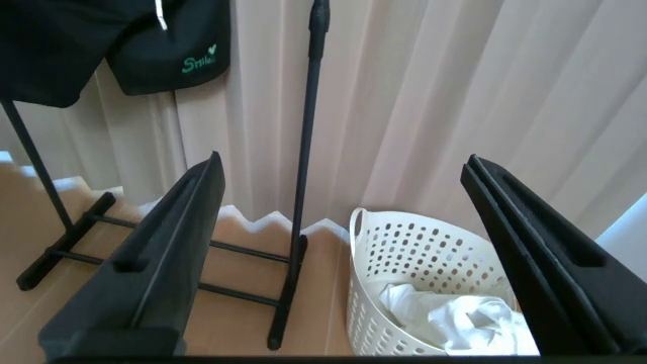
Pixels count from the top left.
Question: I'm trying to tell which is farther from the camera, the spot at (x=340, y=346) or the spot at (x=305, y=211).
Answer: The spot at (x=305, y=211).

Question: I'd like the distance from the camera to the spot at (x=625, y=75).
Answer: 30.5 inches.

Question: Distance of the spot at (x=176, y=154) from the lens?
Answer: 42.8 inches.

